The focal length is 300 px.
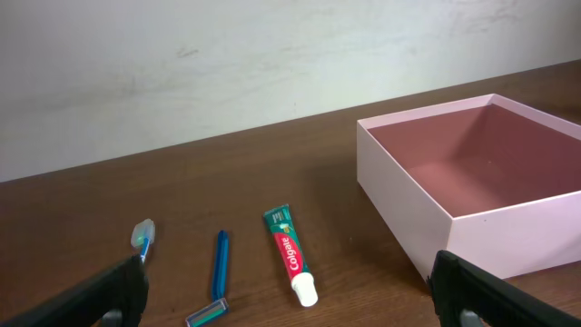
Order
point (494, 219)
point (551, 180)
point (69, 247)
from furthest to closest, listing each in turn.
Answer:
1. point (69, 247)
2. point (551, 180)
3. point (494, 219)

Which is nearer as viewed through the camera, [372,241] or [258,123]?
[372,241]

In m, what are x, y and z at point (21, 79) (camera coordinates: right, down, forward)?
(-0.452, -0.142, 0.489)

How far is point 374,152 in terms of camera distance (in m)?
0.332

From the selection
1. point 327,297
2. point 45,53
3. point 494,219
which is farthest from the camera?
point 45,53

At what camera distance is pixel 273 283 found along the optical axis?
0.294m

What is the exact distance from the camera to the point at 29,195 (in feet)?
1.652

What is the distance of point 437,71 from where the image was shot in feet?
2.150

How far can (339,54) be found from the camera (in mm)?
589

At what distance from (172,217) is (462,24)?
674mm

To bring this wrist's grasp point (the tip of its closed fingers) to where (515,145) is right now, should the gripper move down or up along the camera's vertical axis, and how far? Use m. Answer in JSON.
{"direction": "up", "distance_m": 0.057}

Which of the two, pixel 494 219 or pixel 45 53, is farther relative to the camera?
pixel 45 53

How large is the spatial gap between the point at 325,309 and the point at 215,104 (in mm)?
442

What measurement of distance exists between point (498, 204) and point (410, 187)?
161 mm

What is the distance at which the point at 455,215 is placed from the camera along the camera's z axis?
338mm

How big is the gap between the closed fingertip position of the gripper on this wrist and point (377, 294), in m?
0.210

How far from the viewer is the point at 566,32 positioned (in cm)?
67.9

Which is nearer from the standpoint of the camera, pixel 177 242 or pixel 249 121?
pixel 177 242

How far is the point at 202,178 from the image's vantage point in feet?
1.575

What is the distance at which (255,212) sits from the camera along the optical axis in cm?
39.1

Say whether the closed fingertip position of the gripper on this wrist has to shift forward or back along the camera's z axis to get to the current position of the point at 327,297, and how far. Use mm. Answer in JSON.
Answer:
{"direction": "forward", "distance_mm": 179}

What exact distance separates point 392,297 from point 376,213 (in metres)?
0.113

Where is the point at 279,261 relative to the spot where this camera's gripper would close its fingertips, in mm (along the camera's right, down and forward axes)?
(-12, 70, 222)

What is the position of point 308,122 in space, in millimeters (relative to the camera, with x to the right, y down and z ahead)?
(35, -87, 613)

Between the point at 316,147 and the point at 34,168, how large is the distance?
1.781 feet

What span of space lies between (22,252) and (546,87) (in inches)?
37.48

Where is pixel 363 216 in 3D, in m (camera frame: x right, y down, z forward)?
(0.088, 0.063, 0.358)
